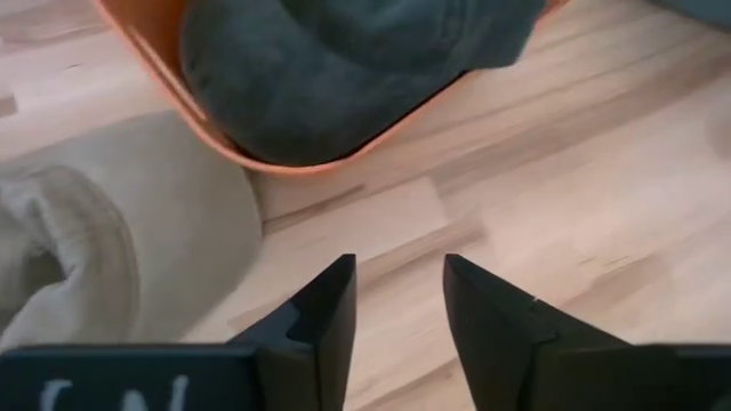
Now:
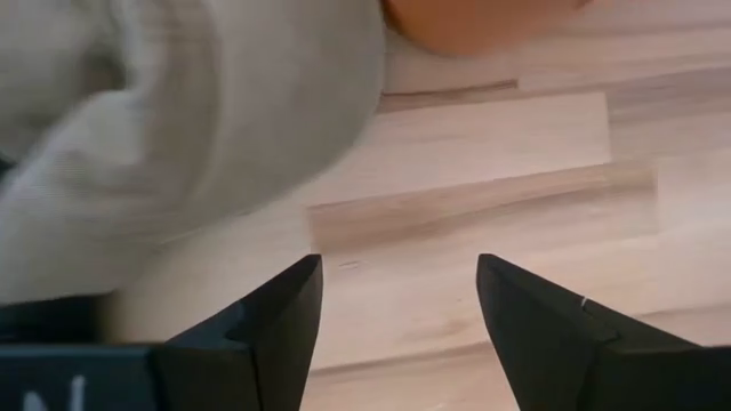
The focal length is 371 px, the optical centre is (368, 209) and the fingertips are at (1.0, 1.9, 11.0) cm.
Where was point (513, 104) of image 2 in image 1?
[366, 201]
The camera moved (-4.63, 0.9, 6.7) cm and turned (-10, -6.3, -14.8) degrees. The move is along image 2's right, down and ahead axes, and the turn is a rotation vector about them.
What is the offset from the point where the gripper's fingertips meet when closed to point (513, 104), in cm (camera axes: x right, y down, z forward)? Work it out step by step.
Match in image 1: (366, 201)
Lens distortion: small
Without the rotation = (366, 201) rotated by (10, 6.3, 14.8) degrees = (418, 141)
Shift in x = 418 - 513 = -95 px
Pixels from centre = 418 - 368 = 50 px
Depth = (focal length * move right - pixels from centre * move ahead) / shift = (371 * (-4.63) - 50 * 6.7) / (-95) = (-1717.73 - 335) / (-95) = -2052.73 / (-95) = 21.6 cm
Right of the camera = (x - centre x) * depth / focal length = (513 - 368) * 21.6 / 371 = 8.4 cm
Down from the camera = (y - centre y) * depth / focal length = (104 - 209) * 21.6 / 371 = -6.1 cm
Offset = (right, down, depth) - fingertips = (8.4, -6.1, 21.6) - (1.0, 1.9, 11.0) = (7.4, -8.0, 10.6) cm
Between the fingers? no
